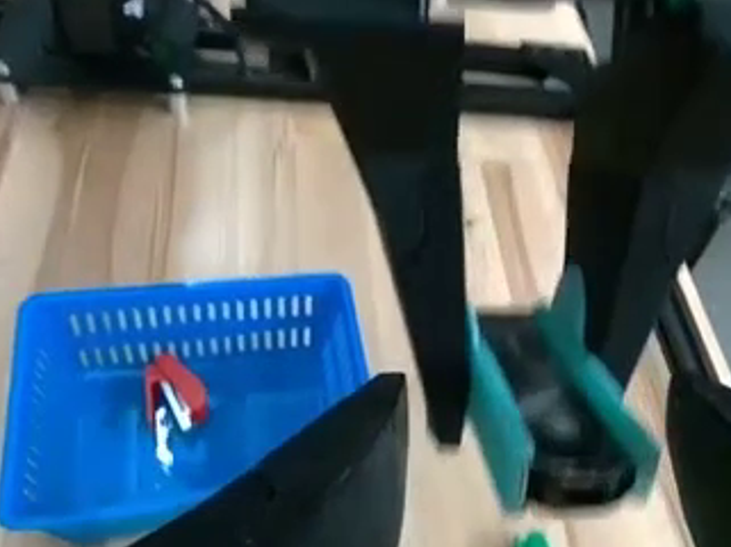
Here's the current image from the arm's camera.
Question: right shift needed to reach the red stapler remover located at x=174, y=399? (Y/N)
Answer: N

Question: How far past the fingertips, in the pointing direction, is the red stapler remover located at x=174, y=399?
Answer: Along the tool axis, the red stapler remover located at x=174, y=399 sits beyond the tool tip by 22.6 centimetres.

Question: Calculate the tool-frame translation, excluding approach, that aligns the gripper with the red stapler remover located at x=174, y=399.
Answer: The sideways and vertical offset from the gripper's axis to the red stapler remover located at x=174, y=399 is 16.3 centimetres to the left and 13.2 centimetres down.

